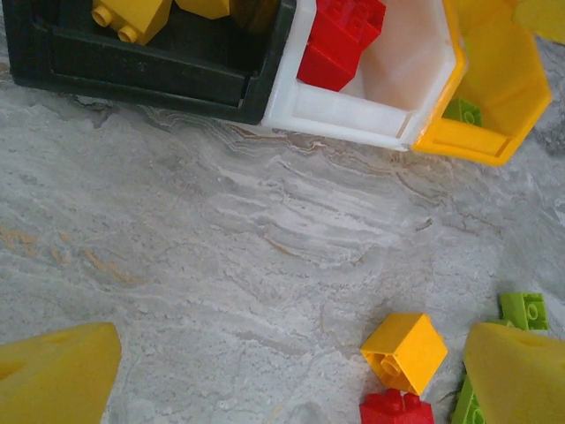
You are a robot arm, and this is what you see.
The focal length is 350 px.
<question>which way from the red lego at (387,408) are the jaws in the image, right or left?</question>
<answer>left</answer>
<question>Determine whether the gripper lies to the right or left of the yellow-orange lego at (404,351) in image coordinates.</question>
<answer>left</answer>
